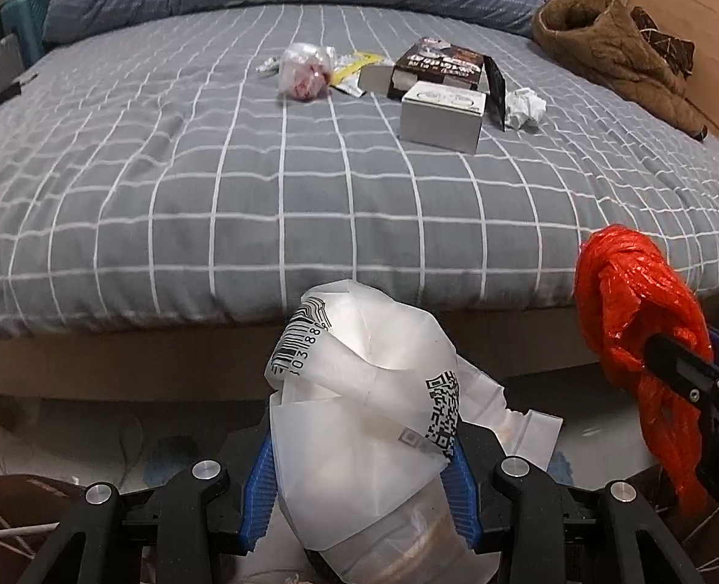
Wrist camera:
[INFO] farther from viewpoint the dark box near (438,66) vs the grey checked bed near (240,203): The dark box
[INFO] the white box near (442,114) z distance from camera: 28.1 cm
[INFO] d_depth(the surface at (108,340), the crumpled white plastic bag near (362,397)): 20.0 cm
[INFO] the brown jacket near (612,51) vs the surface at (208,215) nearer: The surface at (208,215)
[INFO] the brown jacket near (612,51) / the white box near (442,114) distance: 68.0 cm
[INFO] the surface at (325,10) z-depth: 74.5 cm
